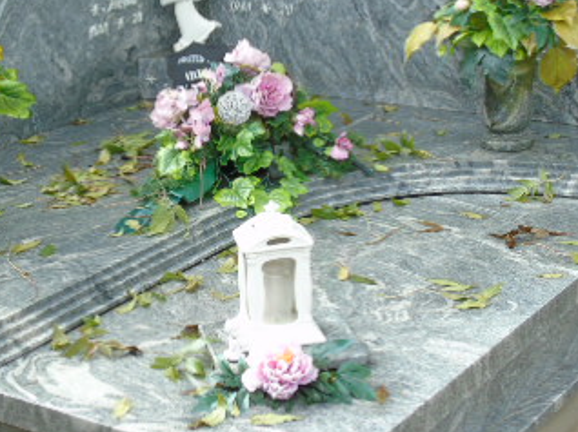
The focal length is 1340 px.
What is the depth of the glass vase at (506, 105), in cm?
381.1
